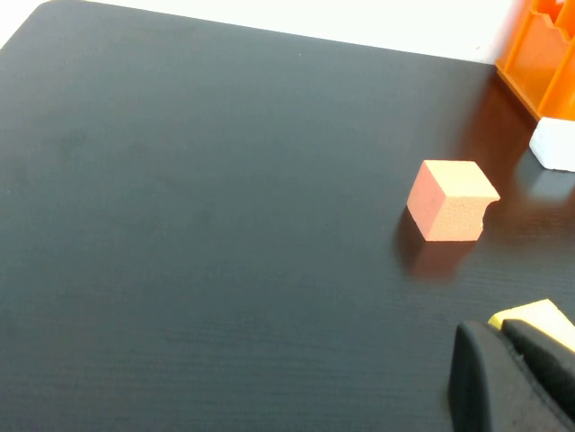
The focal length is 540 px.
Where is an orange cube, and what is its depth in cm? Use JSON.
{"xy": [452, 193], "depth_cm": 32.5}
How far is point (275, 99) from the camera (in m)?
0.459
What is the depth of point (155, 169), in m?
0.358
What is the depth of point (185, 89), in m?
0.446
